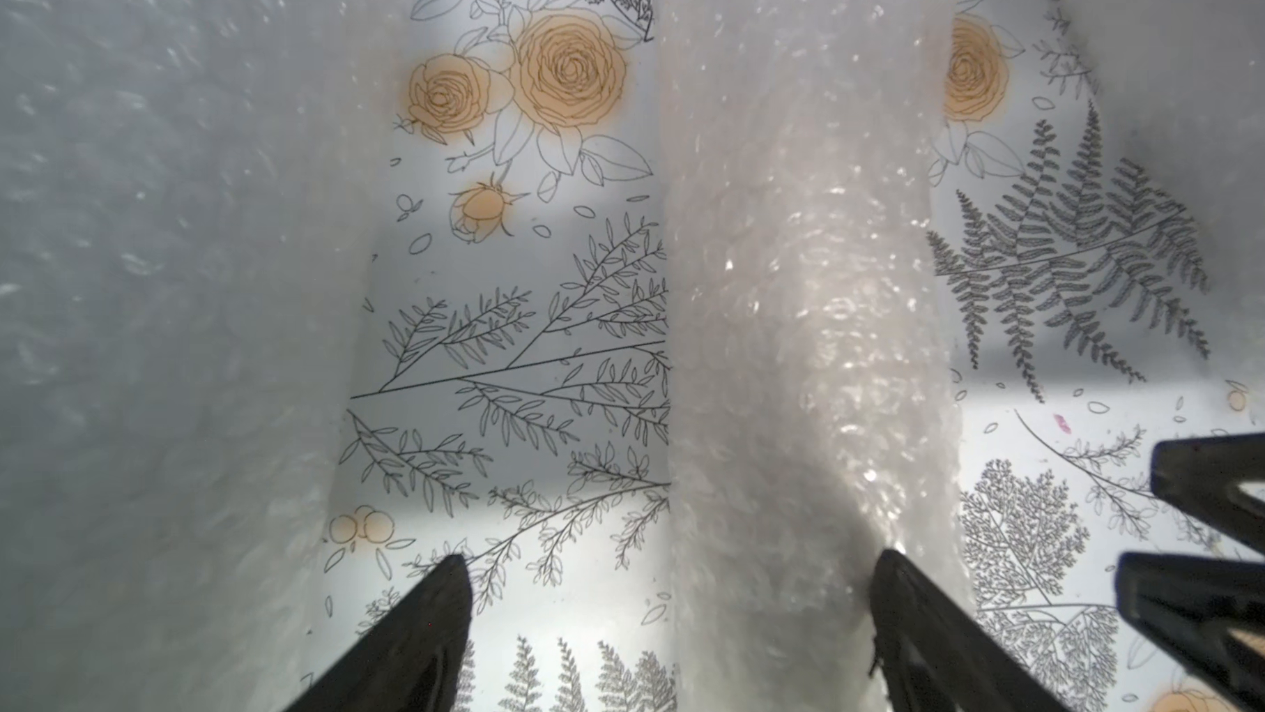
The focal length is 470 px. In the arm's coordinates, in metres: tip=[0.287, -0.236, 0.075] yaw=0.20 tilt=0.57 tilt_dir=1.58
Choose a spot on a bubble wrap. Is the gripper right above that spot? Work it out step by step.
Bubble wrap: pixel (776, 337)
Where the gripper would land: (641, 487)
Error right in the image ≈ 0.025 m
Error up in the image ≈ 0.045 m
Image right, in the arm's axes = (cos(yaw), sin(yaw)) = (cos(0.20), sin(0.20)) = (0.980, 0.199)
Image up, in the arm's axes = (-sin(yaw), cos(yaw)) = (-0.199, 0.980)
Move = error right × image right + error up × image up = 0.025 × (0.980, 0.199) + 0.045 × (-0.199, 0.980) = (0.016, 0.049) m
Target = tip + move = (0.287, -0.236) + (0.016, 0.049) = (0.303, -0.187) m
Length of the move = √(0.016² + 0.049²) = 0.052 m
Lined up (within 0.02 m)? 0.052 ≥ 0.02, so no
